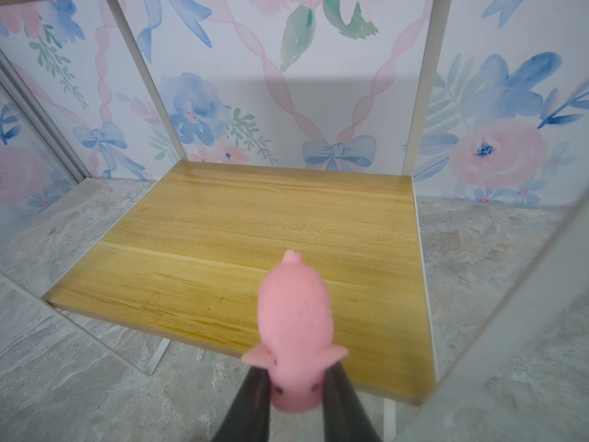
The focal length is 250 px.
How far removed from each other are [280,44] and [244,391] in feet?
1.482

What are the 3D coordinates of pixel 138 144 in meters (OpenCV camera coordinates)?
(-0.369, -0.170, 0.592)

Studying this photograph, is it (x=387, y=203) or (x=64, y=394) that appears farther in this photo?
(x=64, y=394)

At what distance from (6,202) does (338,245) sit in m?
0.765

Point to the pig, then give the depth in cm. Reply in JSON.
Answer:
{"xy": [294, 314], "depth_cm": 8.3}

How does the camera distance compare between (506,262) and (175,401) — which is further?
(506,262)

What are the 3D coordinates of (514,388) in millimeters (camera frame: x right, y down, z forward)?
(237, 169, 265)

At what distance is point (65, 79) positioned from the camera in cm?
52.3

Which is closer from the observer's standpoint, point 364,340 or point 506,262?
point 364,340

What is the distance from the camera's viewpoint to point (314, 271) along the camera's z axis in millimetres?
94

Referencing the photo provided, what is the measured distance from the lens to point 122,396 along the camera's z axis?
0.296 m

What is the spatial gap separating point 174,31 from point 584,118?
661mm

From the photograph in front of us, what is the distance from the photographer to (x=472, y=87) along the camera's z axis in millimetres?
378

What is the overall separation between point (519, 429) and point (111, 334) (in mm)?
492

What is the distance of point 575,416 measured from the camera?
245mm

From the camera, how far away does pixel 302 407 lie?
0.261ft

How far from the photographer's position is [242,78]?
0.446m

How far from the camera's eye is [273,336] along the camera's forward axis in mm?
81
